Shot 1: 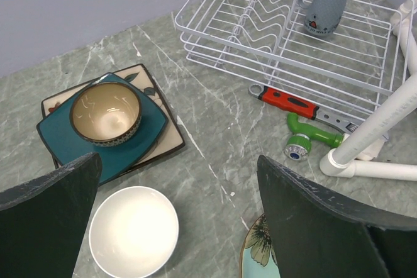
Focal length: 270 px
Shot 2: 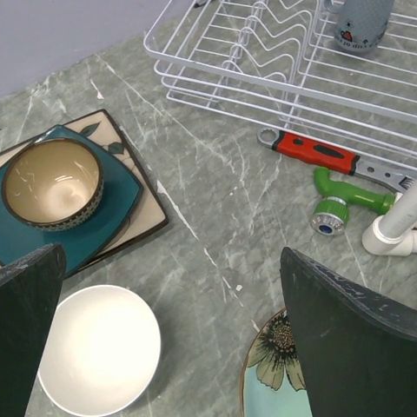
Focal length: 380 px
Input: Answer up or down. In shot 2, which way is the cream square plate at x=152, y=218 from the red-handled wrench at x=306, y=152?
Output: Down
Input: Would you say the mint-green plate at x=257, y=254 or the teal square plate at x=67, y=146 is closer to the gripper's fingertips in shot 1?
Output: The mint-green plate
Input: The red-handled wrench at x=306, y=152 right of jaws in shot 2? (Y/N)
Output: Y
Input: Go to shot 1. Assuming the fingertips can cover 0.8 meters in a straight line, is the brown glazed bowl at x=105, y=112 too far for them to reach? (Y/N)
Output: N
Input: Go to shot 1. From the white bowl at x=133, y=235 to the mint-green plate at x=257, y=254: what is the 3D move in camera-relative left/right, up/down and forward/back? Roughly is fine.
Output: 0.18 meters right / 0.03 meters down / 0.00 meters back
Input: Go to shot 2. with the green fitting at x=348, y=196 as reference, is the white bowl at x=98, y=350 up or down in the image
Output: Down
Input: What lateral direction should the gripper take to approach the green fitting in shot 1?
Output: Right
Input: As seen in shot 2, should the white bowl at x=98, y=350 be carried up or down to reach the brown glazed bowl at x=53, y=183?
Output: Up
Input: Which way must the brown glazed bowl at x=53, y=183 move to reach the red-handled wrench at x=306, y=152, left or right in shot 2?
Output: Right
